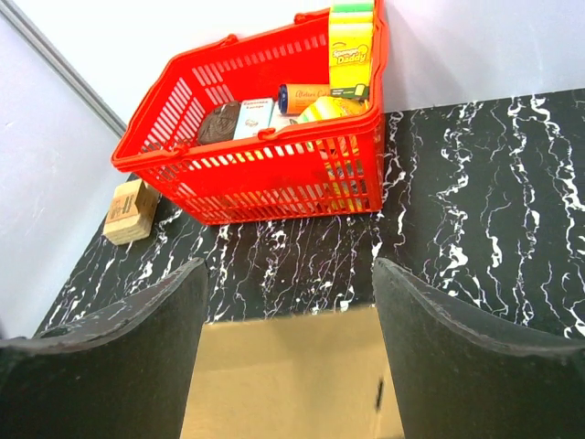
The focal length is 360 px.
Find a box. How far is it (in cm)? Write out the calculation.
Position in the image: (132, 208)
Opposite edges: (109, 207), (153, 218)
Span in pixels = sqrt((153 - 109)^2 + (218 - 207)^2) = 45 px
True span: about 11.2 cm
Distance = focal length * true span / span in pixels = 360 * 11.2 / 45 = 89.6 cm
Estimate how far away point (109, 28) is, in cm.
76.1
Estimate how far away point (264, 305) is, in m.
0.612
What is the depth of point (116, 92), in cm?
92.0
